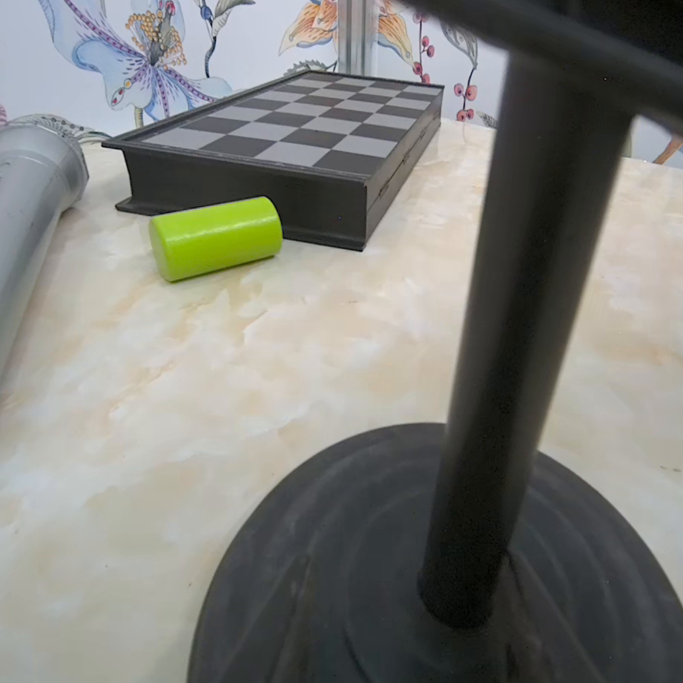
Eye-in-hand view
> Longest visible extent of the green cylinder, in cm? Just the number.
5.9
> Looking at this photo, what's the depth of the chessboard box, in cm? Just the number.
31.4
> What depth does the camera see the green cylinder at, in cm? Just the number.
24.0
